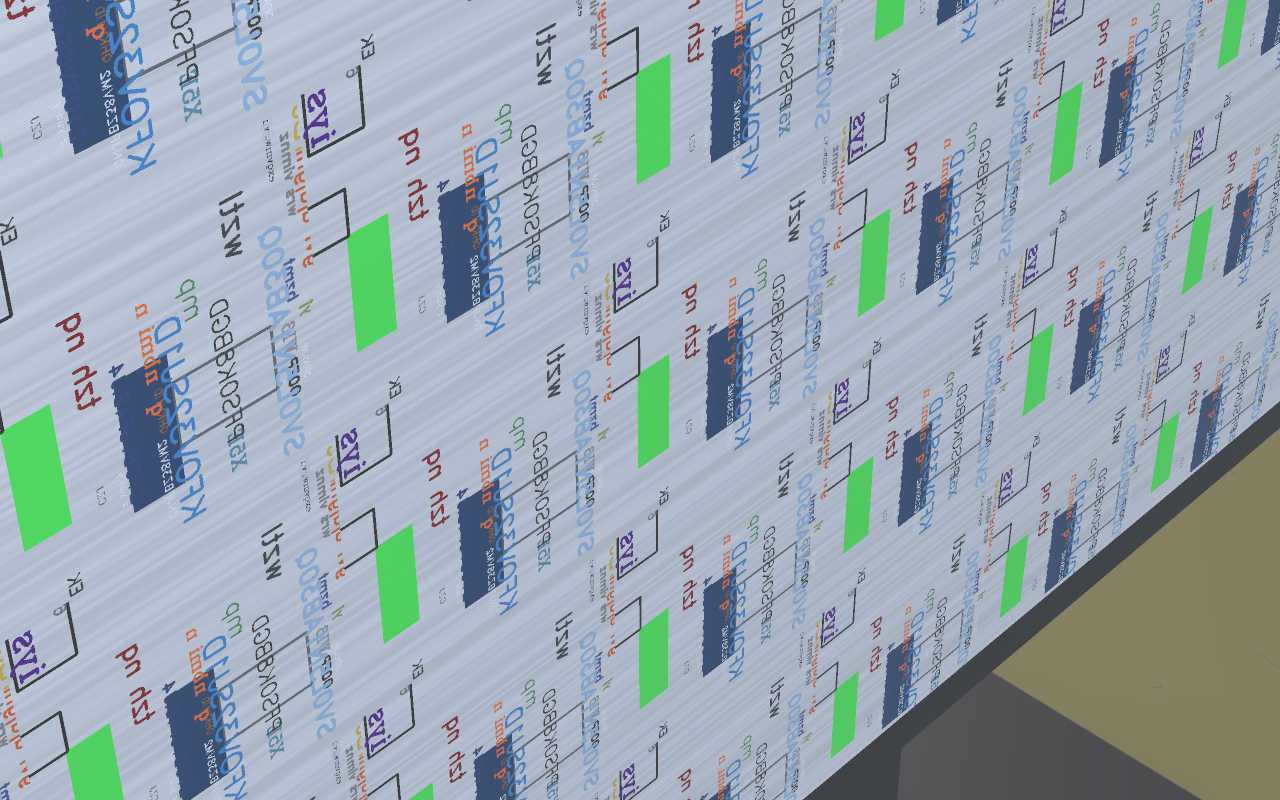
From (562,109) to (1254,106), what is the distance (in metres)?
0.222

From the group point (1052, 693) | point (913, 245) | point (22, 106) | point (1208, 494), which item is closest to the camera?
point (22, 106)

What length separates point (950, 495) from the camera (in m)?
0.520

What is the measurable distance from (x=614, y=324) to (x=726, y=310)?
29 mm

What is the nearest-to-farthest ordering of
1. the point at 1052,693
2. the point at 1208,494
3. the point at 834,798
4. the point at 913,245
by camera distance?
the point at 913,245 → the point at 834,798 → the point at 1052,693 → the point at 1208,494

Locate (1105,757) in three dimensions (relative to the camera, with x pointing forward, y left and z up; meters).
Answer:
(0.654, -0.116, -0.089)

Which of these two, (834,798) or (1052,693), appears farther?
(1052,693)

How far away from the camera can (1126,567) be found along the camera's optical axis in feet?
2.372

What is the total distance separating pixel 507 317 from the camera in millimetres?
385

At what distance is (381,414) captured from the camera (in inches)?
14.67

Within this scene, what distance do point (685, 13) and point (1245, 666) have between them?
0.367 metres

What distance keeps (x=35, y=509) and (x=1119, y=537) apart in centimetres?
32.4

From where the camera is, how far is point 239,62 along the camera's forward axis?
321mm

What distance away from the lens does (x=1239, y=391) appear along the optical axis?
0.608 metres

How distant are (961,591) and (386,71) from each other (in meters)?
0.240

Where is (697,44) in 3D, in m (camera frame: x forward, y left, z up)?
(0.390, -0.009, 0.053)

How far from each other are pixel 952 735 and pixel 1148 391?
12.9 cm

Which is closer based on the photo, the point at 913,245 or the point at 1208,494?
the point at 913,245

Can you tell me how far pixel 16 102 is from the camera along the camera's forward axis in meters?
0.298

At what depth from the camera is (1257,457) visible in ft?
2.491

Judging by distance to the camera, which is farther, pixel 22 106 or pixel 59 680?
pixel 59 680

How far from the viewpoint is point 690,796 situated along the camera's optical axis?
1.621 ft

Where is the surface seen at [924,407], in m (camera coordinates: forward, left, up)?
(0.495, -0.054, -0.001)
